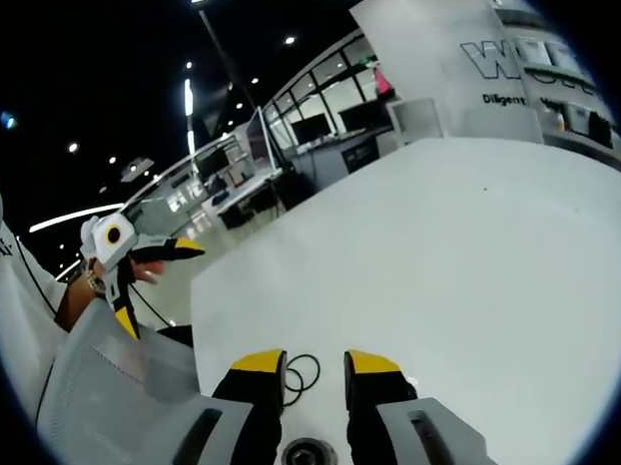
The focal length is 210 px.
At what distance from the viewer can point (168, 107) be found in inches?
97.22

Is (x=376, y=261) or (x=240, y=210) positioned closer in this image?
(x=376, y=261)

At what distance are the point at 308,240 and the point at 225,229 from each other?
3849mm

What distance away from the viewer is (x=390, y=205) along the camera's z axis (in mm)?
417

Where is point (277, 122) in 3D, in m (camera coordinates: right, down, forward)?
(-0.865, -2.859, 4.879)

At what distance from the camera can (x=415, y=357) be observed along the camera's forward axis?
147 millimetres

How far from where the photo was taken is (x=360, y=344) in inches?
7.28

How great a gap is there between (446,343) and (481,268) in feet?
0.357

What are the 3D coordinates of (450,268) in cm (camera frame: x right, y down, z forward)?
(17.0, 4.1, 21.3)

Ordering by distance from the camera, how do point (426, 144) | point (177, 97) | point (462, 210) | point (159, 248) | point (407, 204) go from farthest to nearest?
1. point (177, 97)
2. point (426, 144)
3. point (407, 204)
4. point (462, 210)
5. point (159, 248)

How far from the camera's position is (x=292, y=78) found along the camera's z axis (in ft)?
11.748

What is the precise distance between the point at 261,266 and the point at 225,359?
0.689 feet

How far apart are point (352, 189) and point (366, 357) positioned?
55.6 cm

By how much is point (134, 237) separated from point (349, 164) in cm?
208.0

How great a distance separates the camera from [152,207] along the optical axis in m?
4.061

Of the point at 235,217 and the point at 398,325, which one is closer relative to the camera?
the point at 398,325

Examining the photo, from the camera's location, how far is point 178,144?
3890 mm

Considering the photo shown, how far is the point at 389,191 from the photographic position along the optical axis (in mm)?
484

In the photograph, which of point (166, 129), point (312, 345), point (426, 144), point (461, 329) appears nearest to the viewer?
point (461, 329)

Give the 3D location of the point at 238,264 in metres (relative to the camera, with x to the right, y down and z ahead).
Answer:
(-0.170, 0.074, 0.470)

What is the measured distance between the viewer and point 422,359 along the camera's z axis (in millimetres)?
142

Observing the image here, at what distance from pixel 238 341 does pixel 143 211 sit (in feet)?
17.856

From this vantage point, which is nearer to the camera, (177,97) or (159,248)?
(159,248)
